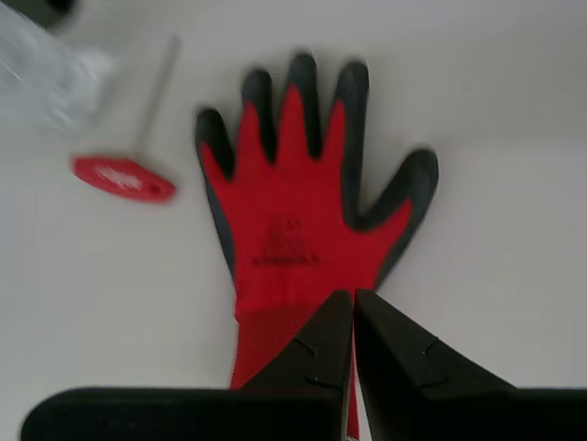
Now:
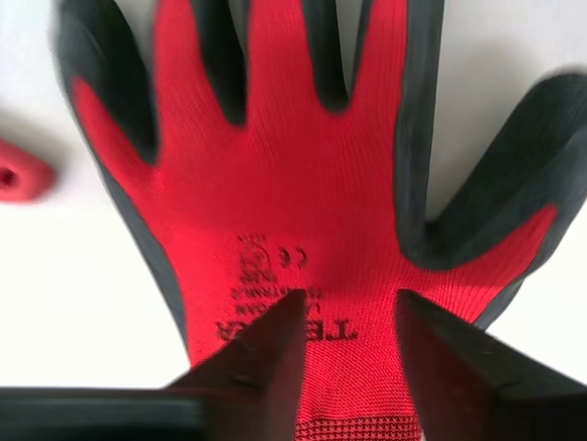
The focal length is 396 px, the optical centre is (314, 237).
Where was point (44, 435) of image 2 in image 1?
on the gripper
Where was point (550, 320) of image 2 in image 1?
[418, 287]
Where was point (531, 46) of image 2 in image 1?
[392, 145]
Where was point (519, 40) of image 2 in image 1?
[386, 143]
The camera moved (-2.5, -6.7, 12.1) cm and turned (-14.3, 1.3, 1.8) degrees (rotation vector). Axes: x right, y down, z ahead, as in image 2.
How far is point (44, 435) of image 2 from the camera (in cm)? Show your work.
Same point in image 1: it moves with the camera, so can't triangulate
Depth ≈ 3.5 cm
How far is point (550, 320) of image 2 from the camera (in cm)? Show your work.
Same point in image 1: (418, 287)
Lens distortion: small
Without the rotation = (418, 287) rotated by (14.3, -1.3, -1.8) degrees = (408, 185)
Shift in x = 408 - 550 = -142 px
Pixels from centre = 408 - 314 = 94 px
Depth = (focal length * move right - pixels from centre * move ahead) / shift = (396 * (-2.5) - 94 * 12.1) / (-142) = (-990 - 1137.4) / (-142) = -2127.4 / (-142) = 15.0 cm
